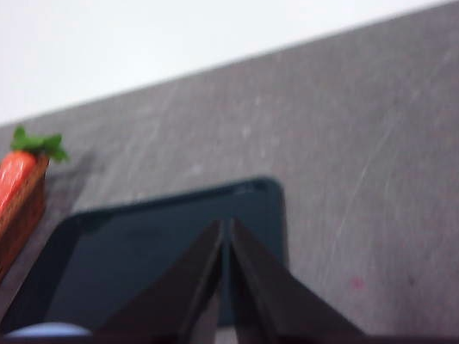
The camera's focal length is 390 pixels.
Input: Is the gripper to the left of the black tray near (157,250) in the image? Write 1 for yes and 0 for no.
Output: 0
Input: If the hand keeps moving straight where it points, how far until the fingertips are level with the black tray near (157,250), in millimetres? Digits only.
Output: 210
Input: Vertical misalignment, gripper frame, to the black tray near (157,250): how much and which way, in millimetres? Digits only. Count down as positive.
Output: 170
